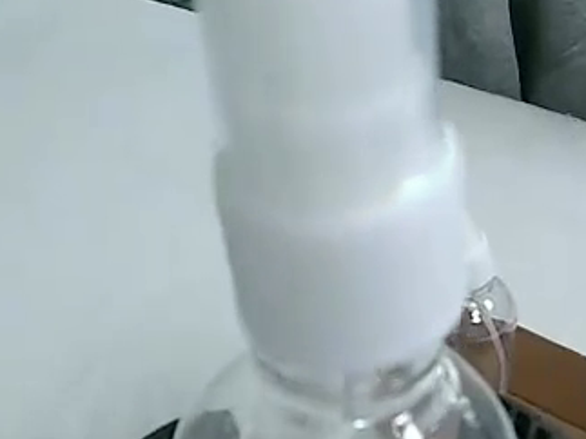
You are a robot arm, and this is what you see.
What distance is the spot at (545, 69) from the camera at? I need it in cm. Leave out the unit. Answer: 55.2
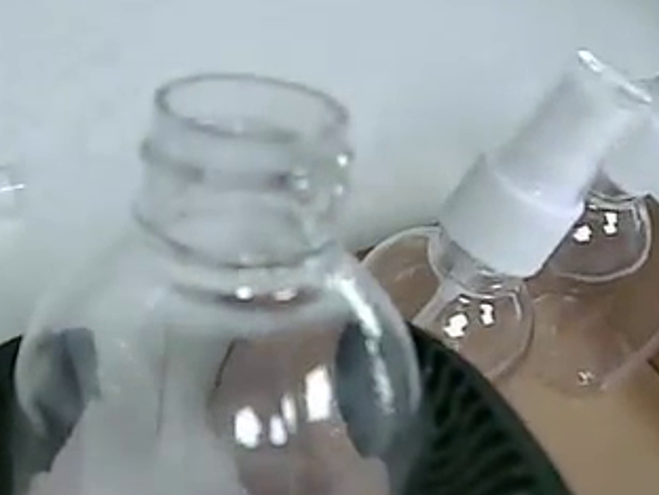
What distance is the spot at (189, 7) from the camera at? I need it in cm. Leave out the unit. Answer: 40.5
